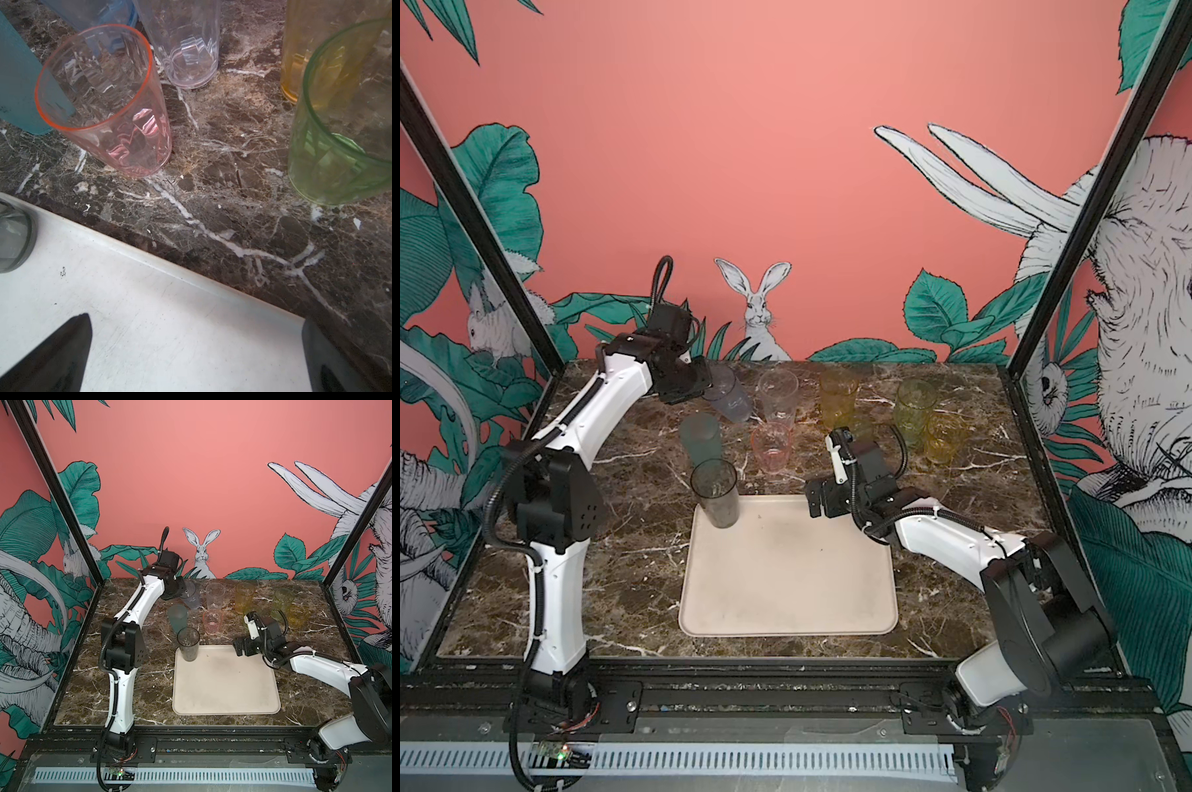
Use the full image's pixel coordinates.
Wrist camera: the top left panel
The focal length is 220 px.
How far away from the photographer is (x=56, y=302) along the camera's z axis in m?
0.191

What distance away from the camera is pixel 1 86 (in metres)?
0.199

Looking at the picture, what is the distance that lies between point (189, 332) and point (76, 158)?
7.96 inches

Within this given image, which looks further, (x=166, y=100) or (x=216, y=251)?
(x=166, y=100)

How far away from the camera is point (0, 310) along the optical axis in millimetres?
197

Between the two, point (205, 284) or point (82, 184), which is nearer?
point (205, 284)

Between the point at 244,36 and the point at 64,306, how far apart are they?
321mm

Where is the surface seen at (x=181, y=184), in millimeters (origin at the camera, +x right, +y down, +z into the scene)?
(-14, -10, 212)

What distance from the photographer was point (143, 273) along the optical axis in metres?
0.187

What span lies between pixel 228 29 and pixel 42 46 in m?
0.262

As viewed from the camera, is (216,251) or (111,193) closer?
(216,251)

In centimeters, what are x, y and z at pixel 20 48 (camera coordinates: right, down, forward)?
(-16.0, -12.6, 20.4)

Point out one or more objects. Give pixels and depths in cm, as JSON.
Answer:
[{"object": "tray", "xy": [155, 322], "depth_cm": 17.3}]

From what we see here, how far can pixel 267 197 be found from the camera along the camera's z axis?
19.4 cm

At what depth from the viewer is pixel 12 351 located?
0.184 metres

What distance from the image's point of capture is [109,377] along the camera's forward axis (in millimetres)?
166

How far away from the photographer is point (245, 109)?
227 mm

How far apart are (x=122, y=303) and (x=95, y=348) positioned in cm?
3.8
